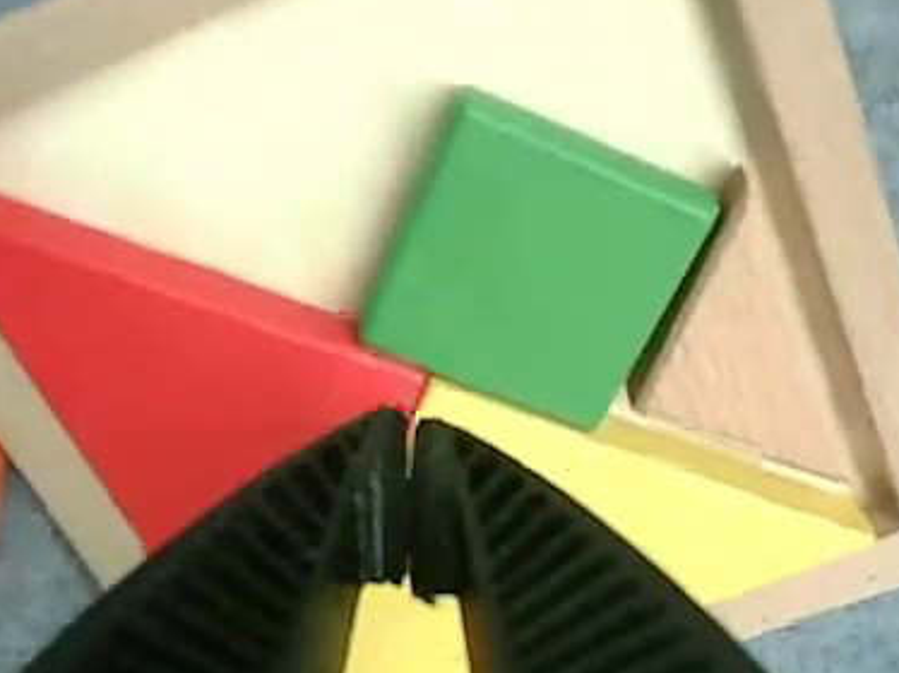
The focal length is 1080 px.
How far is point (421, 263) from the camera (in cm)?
13.6
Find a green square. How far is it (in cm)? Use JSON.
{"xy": [542, 253], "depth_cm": 13.7}
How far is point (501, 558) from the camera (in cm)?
10.2
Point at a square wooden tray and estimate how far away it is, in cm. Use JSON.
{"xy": [816, 118], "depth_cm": 13.0}
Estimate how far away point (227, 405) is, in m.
0.14
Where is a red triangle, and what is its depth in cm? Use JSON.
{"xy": [176, 356], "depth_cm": 14.2}
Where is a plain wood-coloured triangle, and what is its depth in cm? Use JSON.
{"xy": [741, 356], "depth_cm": 14.9}
